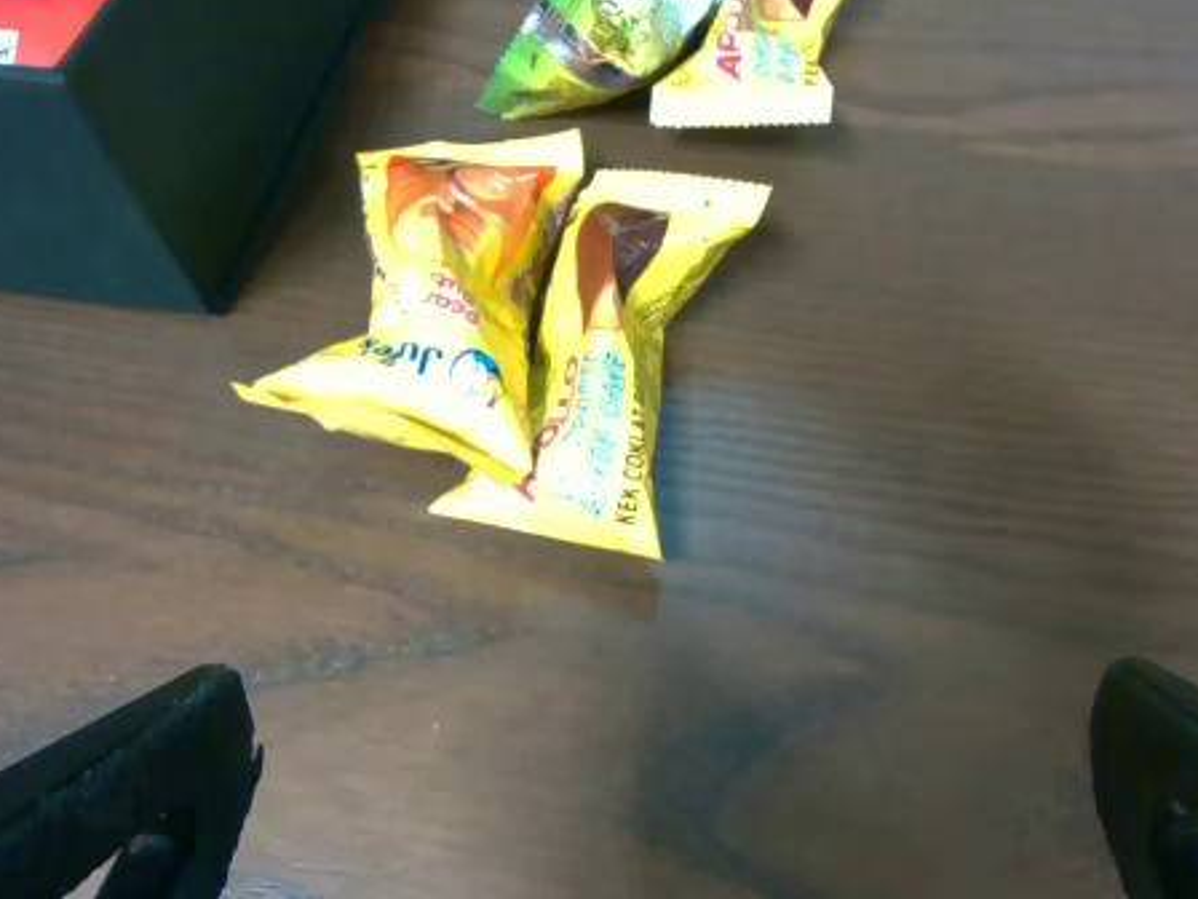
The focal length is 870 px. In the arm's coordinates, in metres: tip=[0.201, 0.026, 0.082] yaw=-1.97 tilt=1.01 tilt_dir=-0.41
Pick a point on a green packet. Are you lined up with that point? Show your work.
Green packet: at (597, 41)
Going straight down, the gripper lands at: (646, 846)
Gap right in the picture ≈ -0.019 m
Gap up in the picture ≈ 0.211 m
Picture right, in the arm's axes = (cos(yaw), sin(yaw)) = (cos(-1.97), sin(-1.97)) = (-0.389, -0.921)
Picture up, in the arm's axes = (-sin(yaw), cos(yaw)) = (0.921, -0.389)
Move = gap right × picture right + gap up × picture up = -0.019 × (-0.389, -0.921) + 0.211 × (0.921, -0.389) = (0.202, -0.065) m
Target = tip + move = (0.201, 0.026) + (0.202, -0.065) = (0.403, -0.039) m
Length of the move = √(0.202² + (-0.065)²) = 0.212 m
Lined up (within 0.02 m)? 0.212 ≥ 0.02, so no
